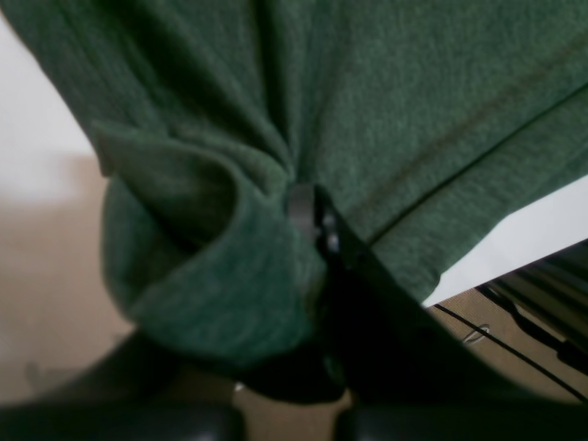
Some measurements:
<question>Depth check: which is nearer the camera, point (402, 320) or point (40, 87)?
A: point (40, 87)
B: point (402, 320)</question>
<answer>B: point (402, 320)</answer>
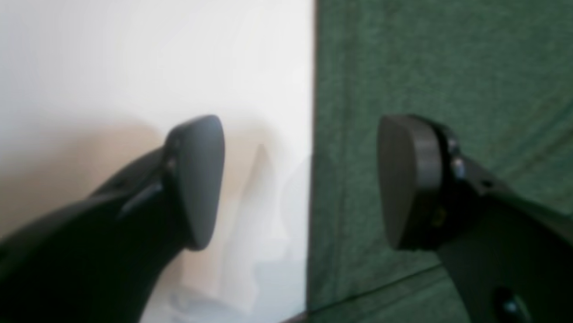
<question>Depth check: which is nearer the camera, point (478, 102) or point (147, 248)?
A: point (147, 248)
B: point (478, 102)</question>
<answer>A: point (147, 248)</answer>
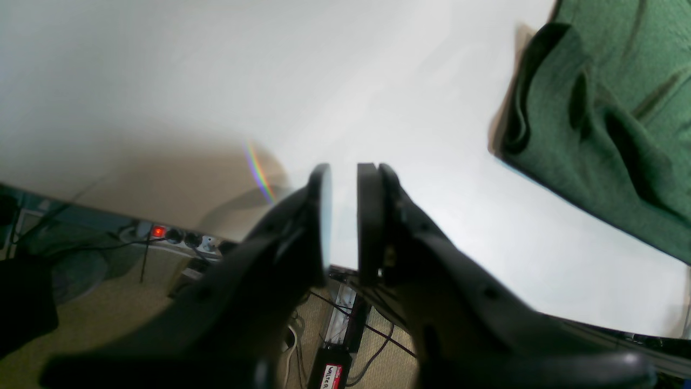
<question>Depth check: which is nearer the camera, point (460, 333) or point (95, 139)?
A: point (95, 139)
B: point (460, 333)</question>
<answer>B: point (460, 333)</answer>
